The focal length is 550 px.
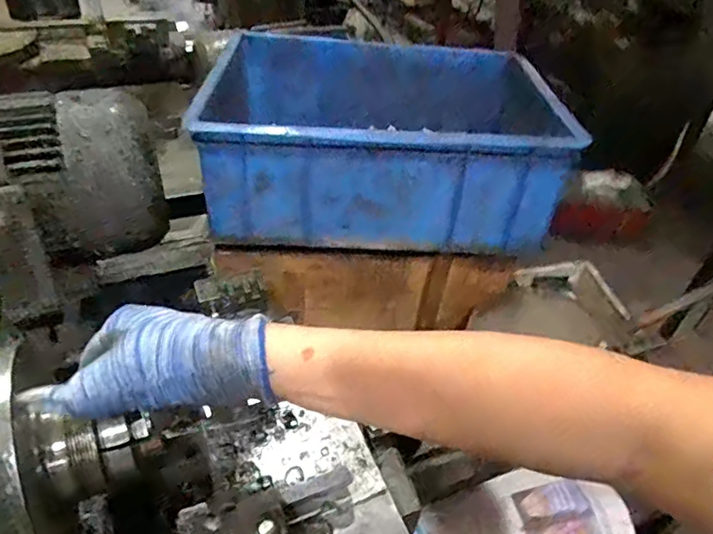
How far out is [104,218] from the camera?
1.970 feet

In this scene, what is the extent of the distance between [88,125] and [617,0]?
7.889 feet

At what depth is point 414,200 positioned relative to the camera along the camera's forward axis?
1.915 ft

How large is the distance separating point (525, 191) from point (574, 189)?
1917mm

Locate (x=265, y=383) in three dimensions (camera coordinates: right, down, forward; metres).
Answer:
(-0.048, 0.062, 0.290)

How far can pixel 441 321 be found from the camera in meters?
0.718

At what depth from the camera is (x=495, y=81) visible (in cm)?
75.6

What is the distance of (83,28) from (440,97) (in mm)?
836

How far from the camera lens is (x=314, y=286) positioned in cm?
65.0

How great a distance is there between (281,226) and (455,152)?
0.200 meters

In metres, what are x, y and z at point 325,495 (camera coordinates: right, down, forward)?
(-0.021, 0.153, 0.367)

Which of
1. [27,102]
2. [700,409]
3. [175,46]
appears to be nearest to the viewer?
[700,409]

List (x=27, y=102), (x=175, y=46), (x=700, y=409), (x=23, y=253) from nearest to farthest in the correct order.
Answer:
(x=700, y=409) → (x=23, y=253) → (x=27, y=102) → (x=175, y=46)

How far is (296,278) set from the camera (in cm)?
64.3

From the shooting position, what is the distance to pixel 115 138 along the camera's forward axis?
1.932ft

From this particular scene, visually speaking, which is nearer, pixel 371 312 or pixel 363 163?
pixel 363 163

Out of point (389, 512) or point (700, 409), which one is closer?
point (700, 409)

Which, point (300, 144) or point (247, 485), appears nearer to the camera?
point (247, 485)

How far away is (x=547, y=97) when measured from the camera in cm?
63.7

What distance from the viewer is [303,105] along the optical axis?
0.789 meters

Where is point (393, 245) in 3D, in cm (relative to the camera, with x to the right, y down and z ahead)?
(4.1, -2.4, 61.3)

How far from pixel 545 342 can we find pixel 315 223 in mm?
348

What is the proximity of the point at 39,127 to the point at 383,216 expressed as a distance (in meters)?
0.366
